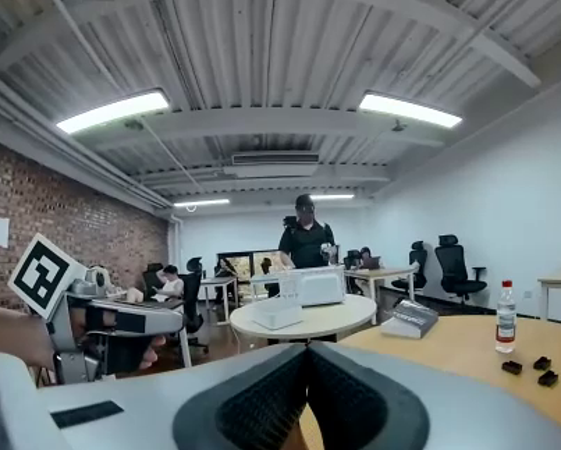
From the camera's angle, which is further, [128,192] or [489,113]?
[128,192]

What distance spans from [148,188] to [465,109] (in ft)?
18.494

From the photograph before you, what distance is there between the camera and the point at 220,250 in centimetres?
534.6

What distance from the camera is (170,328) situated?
0.699 ft

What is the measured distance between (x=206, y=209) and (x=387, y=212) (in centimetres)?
440.3

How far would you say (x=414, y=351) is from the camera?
556 millimetres

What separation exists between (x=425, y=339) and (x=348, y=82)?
2.576 metres

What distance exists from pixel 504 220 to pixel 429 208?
1439 mm

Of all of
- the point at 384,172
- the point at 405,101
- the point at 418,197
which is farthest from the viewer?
the point at 384,172

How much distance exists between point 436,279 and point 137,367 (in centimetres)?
415.6

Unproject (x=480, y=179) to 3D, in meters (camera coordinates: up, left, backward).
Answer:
(0.701, -2.726, -2.131)

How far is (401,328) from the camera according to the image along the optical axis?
28.10 inches

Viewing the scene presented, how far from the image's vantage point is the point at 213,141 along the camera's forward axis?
10.673 feet

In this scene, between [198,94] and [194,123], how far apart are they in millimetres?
368

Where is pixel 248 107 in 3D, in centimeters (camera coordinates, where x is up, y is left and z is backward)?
(147.9, 42.8, -252.7)

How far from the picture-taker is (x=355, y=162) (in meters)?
4.241

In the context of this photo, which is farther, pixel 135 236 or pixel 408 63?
pixel 135 236

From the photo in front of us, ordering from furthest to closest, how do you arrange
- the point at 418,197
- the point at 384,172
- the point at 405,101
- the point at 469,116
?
the point at 384,172
the point at 418,197
the point at 469,116
the point at 405,101

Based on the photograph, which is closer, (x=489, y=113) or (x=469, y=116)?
(x=489, y=113)

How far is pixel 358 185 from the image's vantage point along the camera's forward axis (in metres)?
5.284

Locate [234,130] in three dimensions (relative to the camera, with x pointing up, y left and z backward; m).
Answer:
(1.158, 0.576, -2.498)

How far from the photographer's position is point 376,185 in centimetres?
493.4

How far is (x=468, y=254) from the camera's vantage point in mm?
2395
